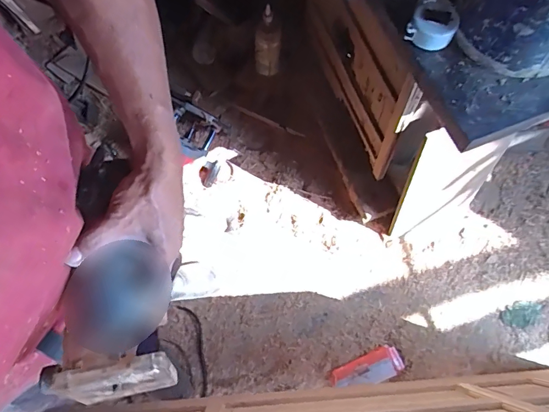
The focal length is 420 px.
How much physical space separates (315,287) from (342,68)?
0.681m

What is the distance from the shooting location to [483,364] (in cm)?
124.3

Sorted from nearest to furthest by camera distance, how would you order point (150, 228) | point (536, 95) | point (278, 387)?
point (150, 228)
point (536, 95)
point (278, 387)

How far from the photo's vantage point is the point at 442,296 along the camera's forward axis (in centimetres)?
131.4

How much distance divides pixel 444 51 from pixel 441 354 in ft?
3.236

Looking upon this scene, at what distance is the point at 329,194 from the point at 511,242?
1.944 ft

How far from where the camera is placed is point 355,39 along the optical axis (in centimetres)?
116.2

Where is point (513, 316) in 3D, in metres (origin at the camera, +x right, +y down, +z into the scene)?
(0.721, 0.335, 1.289)

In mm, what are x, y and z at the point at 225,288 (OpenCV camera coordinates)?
(-154, 259, 1321)

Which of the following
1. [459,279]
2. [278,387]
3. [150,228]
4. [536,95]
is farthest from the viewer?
[459,279]

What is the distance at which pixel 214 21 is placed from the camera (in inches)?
56.42

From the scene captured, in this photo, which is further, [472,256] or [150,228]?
[472,256]

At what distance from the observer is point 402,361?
124.7cm

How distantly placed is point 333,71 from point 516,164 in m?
0.689

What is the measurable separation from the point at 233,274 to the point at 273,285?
0.435ft

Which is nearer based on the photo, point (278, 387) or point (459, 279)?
point (278, 387)

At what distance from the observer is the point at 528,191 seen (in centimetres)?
138.3

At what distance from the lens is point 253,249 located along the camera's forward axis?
1378 mm

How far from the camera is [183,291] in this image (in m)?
1.300

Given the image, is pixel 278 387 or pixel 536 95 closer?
pixel 536 95

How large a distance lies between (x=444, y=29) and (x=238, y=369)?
1.047 m

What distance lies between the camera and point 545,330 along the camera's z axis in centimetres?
127.3

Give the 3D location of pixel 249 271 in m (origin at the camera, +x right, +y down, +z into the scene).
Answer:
(-0.079, 0.210, 1.348)
